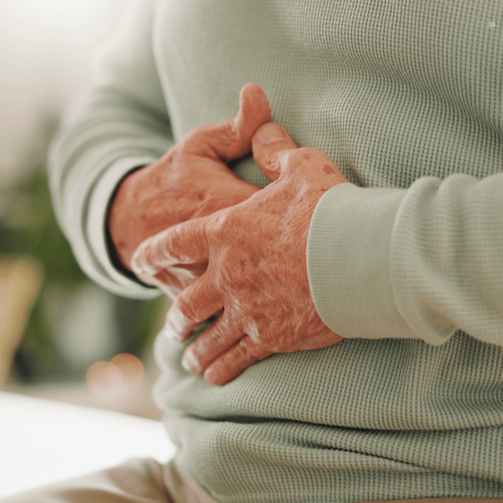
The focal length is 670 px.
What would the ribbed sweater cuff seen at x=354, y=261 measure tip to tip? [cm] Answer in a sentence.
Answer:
End to end, the ribbed sweater cuff seen at x=354, y=261 spans about 9.0 centimeters.
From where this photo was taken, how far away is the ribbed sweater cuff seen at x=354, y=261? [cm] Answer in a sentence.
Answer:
The photo places the ribbed sweater cuff seen at x=354, y=261 at a depth of 38.5 centimeters.
